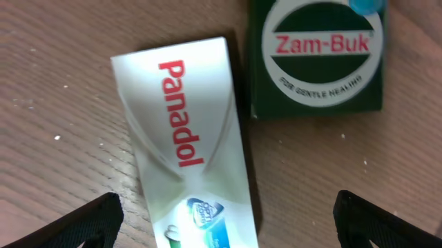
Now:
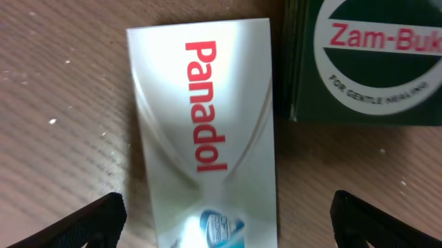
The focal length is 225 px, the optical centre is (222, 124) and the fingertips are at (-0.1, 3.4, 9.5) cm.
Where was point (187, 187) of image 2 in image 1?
[173, 180]
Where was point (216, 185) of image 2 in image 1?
[196, 176]
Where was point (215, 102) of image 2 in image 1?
[187, 109]
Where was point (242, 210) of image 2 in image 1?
[221, 196]
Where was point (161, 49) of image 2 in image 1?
[139, 70]
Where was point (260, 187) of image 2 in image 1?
[233, 175]
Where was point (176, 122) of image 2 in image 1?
[158, 128]
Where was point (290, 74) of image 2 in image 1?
[248, 79]
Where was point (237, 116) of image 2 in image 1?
[206, 118]
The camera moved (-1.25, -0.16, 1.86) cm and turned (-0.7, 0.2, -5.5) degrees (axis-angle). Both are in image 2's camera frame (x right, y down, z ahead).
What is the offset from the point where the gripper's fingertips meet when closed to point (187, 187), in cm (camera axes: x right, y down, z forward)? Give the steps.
In image 1: (173, 180)
Lens distortion: small
Without the rotation = (173, 180) rotated by (0.7, -0.2, 5.5) degrees = (167, 172)
Disparity in x = 167 - 187 = -20 px
Pixels from centre = 167 - 222 = -55 px
Depth = (focal length · move right - pixels from centre · move ahead) / disparity = (225 · (-1.25) - (-55) · 1.86) / (-20) = (-281.25 - (-102.3)) / (-20) = -178.95 / (-20) = 8.9 cm
Right of the camera = (x - centre x) · depth / focal length = (187 - 222) · 8.9 / 225 = -1.4 cm
Down from the camera = (y - centre y) · depth / focal length = (187 - 124) · 8.9 / 225 = 2.5 cm
From the fingertips = (right, down, depth) - fingertips = (-1.4, 2.5, 8.9) - (-0.1, 3.4, 9.5) = (-1.3, -0.9, -0.6) cm
If I closed now, would that point be between the fingertips? maybe
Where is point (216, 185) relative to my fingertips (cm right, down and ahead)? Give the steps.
In image 1: (196, 176)
Lens distortion: small
Without the rotation = (196, 176) rotated by (0.7, -0.2, 5.5) degrees = (191, 170)
Disparity in x = 191 - 216 = -25 px
Pixels from centre = 191 - 222 = -31 px
Depth = (focal length · move right - pixels from centre · move ahead) / disparity = (225 · (-1.25) - (-31) · 1.86) / (-25) = (-281.25 - (-57.66)) / (-25) = -223.59 / (-25) = 8.9 cm
Right of the camera = (x - centre x) · depth / focal length = (216 - 222) · 8.9 / 225 = -0.2 cm
Down from the camera = (y - centre y) · depth / focal length = (185 - 124) · 8.9 / 225 = 2.4 cm
From the fingertips = (right, down, depth) - fingertips = (-0.2, 2.4, 8.9) - (-0.1, 3.4, 9.5) = (-0.1, -1.0, -0.6) cm
If I closed now, would that point be between the fingertips? maybe
